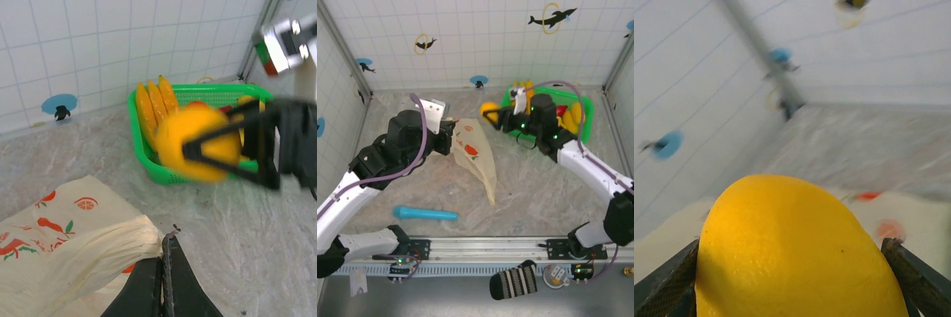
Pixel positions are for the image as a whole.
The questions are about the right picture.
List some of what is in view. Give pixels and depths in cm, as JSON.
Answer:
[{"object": "orange fruit", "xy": [796, 258], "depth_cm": 6.1}]

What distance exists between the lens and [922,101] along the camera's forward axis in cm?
55.4

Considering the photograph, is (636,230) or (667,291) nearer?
(667,291)

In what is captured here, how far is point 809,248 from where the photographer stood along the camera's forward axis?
63mm

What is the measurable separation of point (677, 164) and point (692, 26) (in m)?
0.35

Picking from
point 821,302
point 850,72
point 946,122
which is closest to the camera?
point 821,302

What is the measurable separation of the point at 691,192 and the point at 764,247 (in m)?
0.71

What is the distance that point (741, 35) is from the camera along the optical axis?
717mm

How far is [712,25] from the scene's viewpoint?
26.17 inches

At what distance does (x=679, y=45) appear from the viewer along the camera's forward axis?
62.7 cm

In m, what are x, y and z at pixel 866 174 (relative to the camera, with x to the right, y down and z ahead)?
(0.142, 0.031, 0.495)

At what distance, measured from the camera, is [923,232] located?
0.37 metres

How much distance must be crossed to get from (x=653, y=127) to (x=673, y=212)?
0.23 m

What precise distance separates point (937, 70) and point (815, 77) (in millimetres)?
321

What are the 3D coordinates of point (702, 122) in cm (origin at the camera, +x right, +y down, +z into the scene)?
(-24.3, -9.8, 69.8)

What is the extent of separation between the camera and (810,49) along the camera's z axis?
25.35 inches

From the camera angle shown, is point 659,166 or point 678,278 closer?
point 678,278

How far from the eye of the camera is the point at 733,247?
68 millimetres
